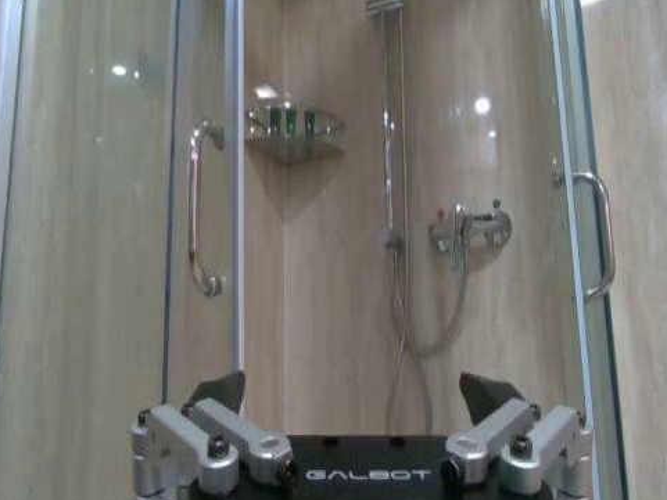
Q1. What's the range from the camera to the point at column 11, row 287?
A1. 63.8 centimetres

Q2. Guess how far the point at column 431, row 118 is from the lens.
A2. 122.1 centimetres

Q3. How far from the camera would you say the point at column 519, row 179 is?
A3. 109.8 centimetres

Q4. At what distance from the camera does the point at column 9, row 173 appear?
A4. 67.5 centimetres

